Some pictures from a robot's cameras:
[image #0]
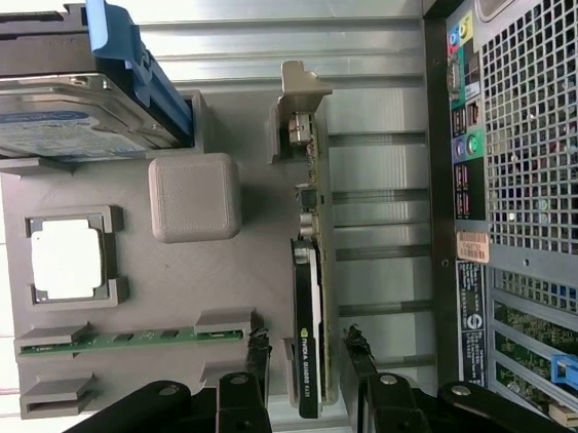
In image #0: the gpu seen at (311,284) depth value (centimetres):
20
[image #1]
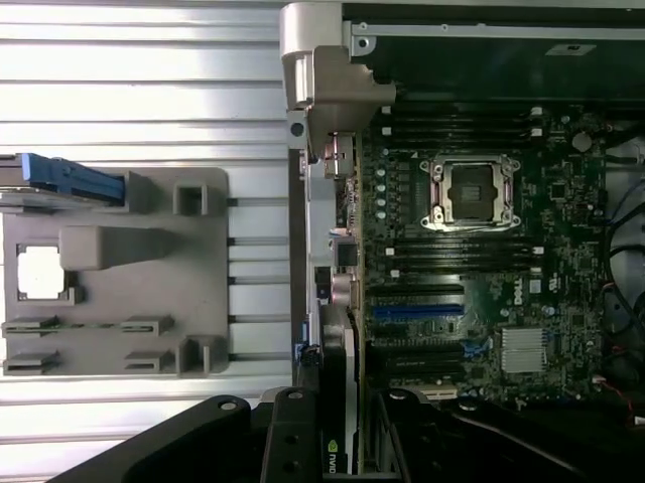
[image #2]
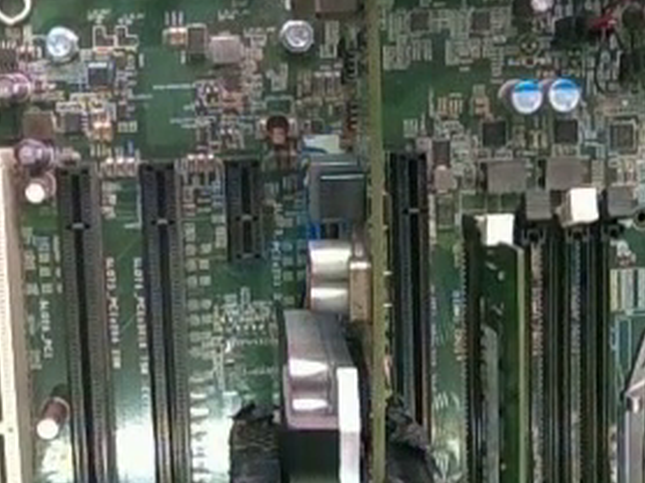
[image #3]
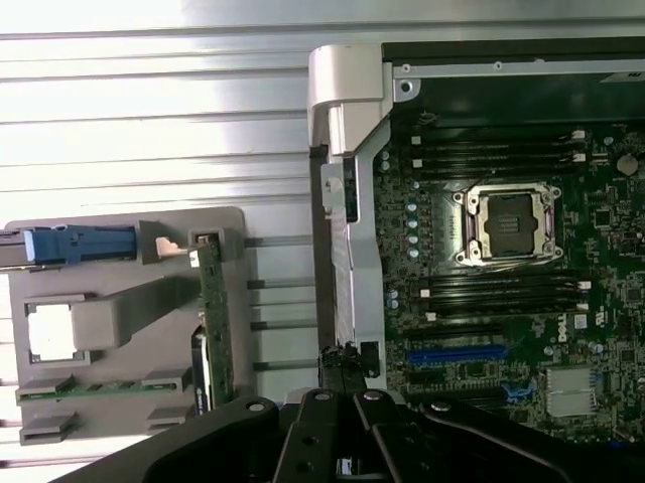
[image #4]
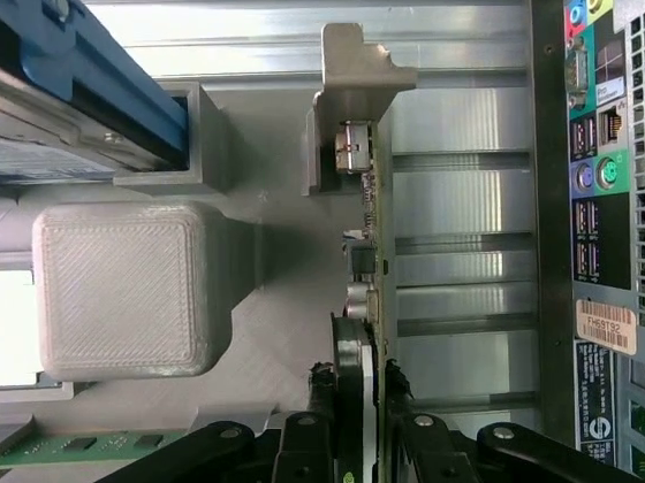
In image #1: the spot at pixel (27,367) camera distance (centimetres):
37
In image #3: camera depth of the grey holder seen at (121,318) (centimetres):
23
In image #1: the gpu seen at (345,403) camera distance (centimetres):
13
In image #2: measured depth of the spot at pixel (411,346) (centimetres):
24
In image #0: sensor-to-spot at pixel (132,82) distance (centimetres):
14
